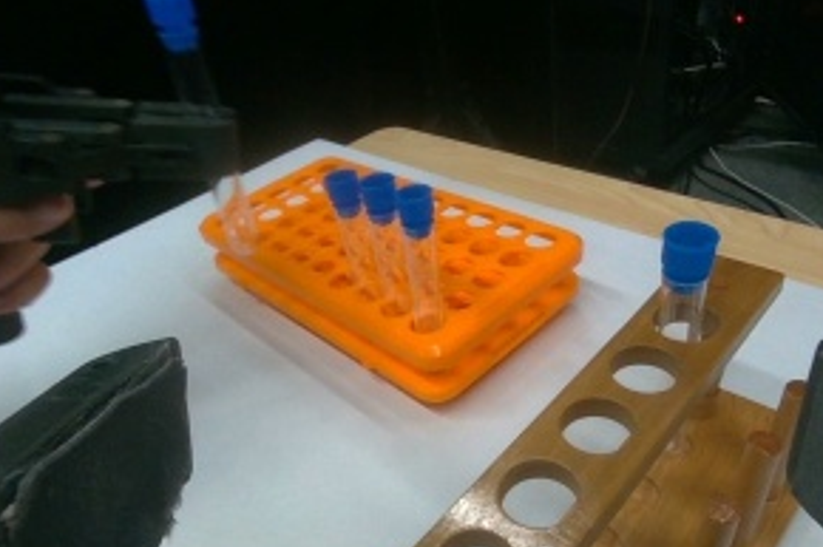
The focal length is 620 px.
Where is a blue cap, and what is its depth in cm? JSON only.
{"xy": [691, 236], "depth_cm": 18.9}
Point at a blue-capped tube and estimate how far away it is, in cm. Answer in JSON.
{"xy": [415, 196], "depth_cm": 25.4}
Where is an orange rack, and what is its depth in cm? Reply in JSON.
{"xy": [506, 253], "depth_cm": 33.9}
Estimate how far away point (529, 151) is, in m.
1.692
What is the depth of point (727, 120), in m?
1.857
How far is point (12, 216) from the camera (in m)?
0.231
